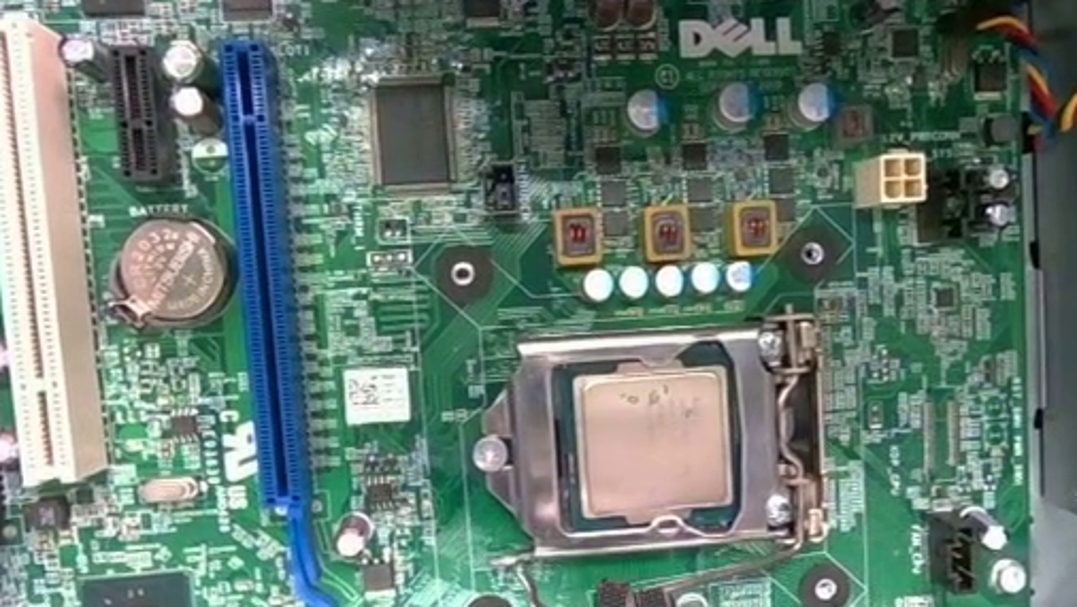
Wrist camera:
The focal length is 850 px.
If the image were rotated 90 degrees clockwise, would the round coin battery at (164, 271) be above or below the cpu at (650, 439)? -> above
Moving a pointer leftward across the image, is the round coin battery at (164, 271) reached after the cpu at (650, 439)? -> yes
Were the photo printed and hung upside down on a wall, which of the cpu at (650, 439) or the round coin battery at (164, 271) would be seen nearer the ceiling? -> the cpu
